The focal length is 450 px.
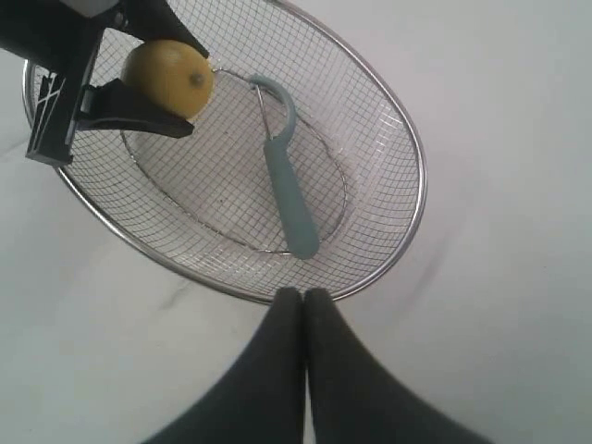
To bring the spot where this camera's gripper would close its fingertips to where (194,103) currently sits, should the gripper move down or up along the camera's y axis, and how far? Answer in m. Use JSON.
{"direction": "up", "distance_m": 0.092}

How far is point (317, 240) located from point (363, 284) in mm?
62

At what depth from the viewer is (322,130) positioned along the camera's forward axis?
393 mm

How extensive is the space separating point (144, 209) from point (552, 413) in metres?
0.347

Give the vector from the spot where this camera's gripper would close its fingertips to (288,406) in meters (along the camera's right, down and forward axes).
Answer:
(-0.003, -0.003, -0.051)

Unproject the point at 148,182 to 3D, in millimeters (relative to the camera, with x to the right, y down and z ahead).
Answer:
(-118, -16, 367)

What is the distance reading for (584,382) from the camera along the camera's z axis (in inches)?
13.90

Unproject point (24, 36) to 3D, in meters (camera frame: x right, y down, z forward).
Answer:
(-0.126, -0.078, 0.215)

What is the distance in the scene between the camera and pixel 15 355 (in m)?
0.328

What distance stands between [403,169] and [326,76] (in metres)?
0.104

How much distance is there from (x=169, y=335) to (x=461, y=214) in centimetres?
25.3

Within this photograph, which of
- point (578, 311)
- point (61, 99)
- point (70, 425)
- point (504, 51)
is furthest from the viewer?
point (504, 51)

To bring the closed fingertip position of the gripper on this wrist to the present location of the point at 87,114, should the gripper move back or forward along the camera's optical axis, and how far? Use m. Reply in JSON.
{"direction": "forward", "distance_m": 0.113}

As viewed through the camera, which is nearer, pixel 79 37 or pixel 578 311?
pixel 79 37

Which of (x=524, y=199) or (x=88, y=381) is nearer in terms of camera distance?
(x=88, y=381)

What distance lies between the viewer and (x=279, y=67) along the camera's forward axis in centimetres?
39.4

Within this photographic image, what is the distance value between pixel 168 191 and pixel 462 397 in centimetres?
27.6

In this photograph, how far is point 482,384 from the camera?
0.347m

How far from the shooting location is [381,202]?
35.0 cm

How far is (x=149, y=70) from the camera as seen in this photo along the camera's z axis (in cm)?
24.7

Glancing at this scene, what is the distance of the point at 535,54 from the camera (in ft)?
1.429

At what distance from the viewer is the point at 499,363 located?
35.2cm

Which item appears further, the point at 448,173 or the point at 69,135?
the point at 448,173

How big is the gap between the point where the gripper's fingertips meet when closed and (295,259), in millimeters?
239

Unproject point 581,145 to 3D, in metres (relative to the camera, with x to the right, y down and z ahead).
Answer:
(0.255, -0.051, 0.411)

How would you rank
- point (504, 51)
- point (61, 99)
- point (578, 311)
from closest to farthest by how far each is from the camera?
point (61, 99) < point (578, 311) < point (504, 51)

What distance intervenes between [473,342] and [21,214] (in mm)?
363
